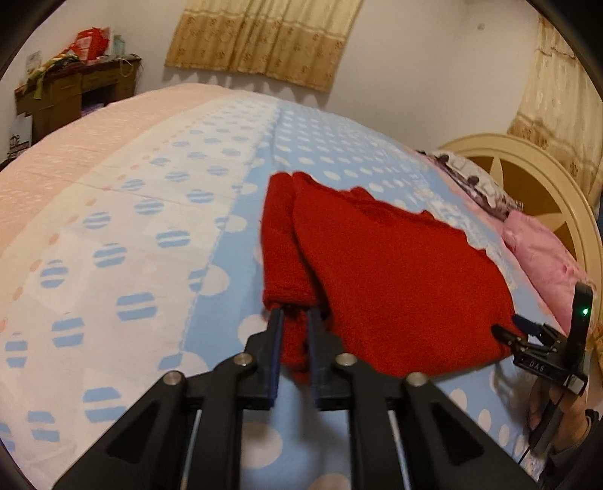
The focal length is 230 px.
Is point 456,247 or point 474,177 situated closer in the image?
point 456,247

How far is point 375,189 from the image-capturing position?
395 mm

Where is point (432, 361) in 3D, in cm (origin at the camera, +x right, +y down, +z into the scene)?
(10.1, 7.7, 13.6)

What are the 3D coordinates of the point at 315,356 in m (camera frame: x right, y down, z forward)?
(0.008, 0.038, 0.082)

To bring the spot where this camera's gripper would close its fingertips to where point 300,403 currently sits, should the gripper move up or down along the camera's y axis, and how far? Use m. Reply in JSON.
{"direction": "down", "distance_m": 0.053}

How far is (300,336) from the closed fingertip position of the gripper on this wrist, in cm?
1.5

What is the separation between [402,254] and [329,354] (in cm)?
18.6

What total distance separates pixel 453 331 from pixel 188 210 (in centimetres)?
27.4

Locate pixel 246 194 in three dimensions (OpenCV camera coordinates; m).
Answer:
(-0.056, -0.073, 0.257)

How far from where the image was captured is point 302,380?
12.8 cm

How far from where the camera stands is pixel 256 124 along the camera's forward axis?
472 mm

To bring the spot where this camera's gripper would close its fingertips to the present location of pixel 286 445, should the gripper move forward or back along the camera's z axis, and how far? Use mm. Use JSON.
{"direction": "back", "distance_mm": 33}

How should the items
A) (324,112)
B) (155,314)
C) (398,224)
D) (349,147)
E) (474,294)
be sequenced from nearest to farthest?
1. (155,314)
2. (474,294)
3. (398,224)
4. (349,147)
5. (324,112)

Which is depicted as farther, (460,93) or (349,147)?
(460,93)

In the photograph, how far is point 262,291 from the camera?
0.169 meters

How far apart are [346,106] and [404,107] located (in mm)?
613

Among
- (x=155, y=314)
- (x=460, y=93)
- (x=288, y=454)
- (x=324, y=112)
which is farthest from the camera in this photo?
(x=460, y=93)

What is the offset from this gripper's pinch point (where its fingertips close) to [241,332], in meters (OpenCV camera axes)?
(-0.034, 0.014, 0.011)

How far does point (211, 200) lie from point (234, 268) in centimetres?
9.7

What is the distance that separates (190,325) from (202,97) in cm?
80.5

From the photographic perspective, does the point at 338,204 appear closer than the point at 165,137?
Yes

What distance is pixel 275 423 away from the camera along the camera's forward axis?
4.16 inches

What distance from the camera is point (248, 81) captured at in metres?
1.575

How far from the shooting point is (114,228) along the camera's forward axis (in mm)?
159

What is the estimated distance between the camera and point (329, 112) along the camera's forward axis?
1826 millimetres

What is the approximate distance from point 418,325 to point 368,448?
0.140 m

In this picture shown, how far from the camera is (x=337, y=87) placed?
1.647 metres
